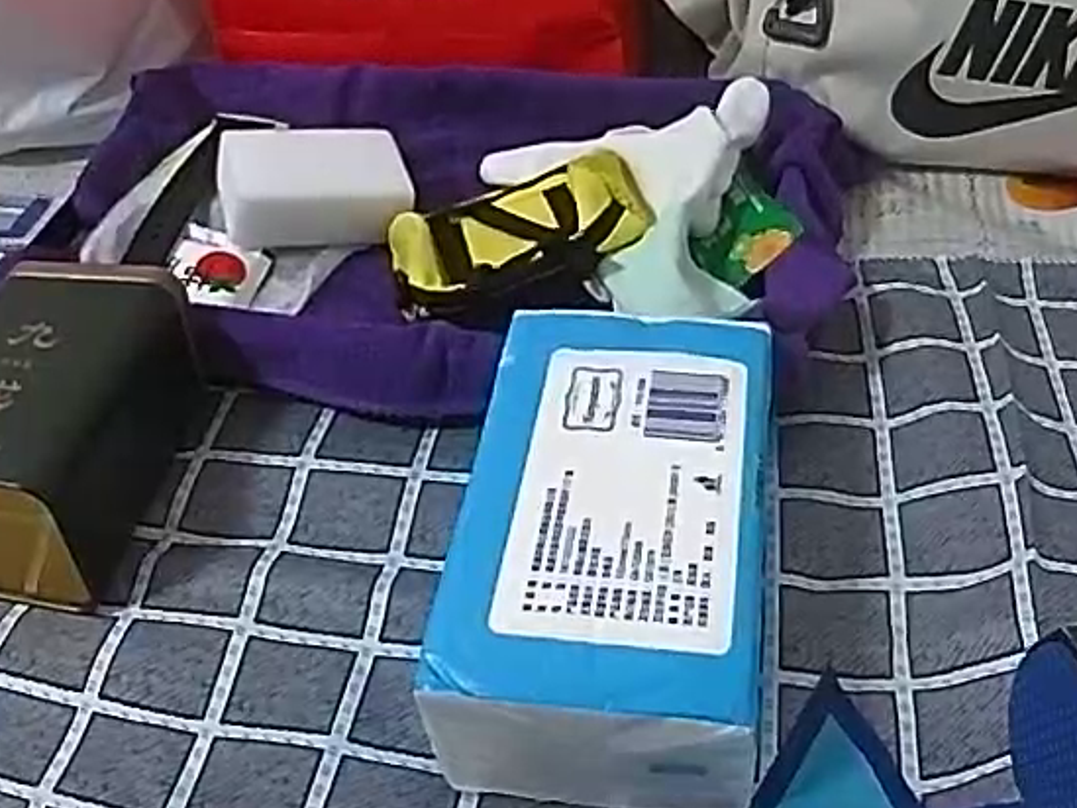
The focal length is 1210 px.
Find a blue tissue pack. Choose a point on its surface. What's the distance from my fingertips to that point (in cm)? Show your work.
Where the fingertips would meet: pixel (511, 615), depth ≈ 12.9 cm
Blue tissue pack: pixel (601, 597), depth ≈ 31.7 cm
Ahead = object depth - fingertip depth = 31.7 - 12.9 = 18.8 cm
Right of the fingertips ≈ 2.6 cm
Down from the fingertips ≈ 4.8 cm
Total distance = sqrt(ahead^2 + right^2 + down^2) = sqrt(18.8^2 + 2.6^2 + 4.8^2) = 19.6 cm
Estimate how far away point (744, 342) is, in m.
0.396
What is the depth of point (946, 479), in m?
0.404
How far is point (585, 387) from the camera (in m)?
0.383
